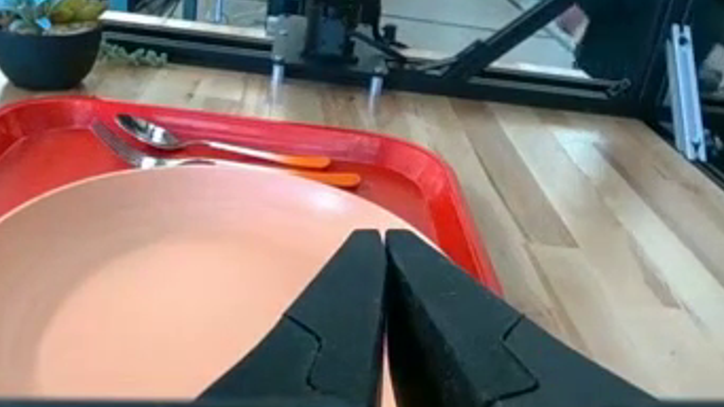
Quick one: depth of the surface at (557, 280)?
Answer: 0.459 m
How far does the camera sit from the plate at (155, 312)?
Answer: 0.358 m
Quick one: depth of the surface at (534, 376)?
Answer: 0.064 m
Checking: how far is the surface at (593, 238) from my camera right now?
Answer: 0.519 m
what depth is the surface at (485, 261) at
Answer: 0.418 m
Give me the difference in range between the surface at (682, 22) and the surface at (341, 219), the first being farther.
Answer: 0.312 m
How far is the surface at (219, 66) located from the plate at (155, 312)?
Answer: 0.435 m
